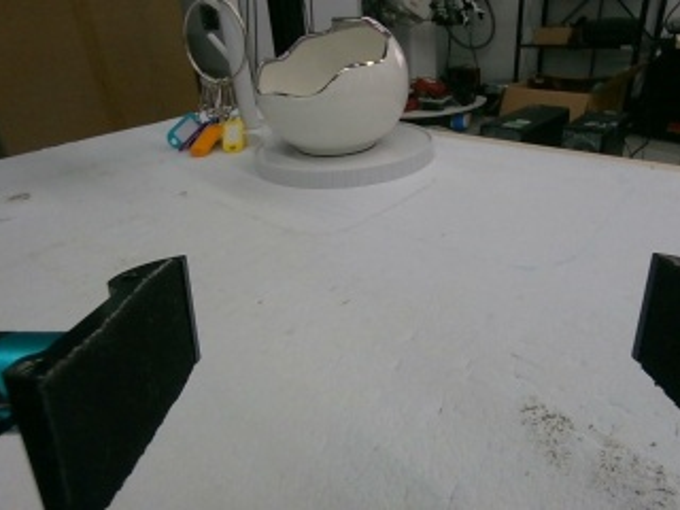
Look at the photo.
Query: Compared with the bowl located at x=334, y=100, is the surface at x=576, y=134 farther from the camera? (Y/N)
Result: Y
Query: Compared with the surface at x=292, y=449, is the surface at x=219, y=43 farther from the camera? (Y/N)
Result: Y
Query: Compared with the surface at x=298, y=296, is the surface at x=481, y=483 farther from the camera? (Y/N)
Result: N
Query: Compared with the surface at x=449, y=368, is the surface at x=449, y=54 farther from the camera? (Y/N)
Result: Y
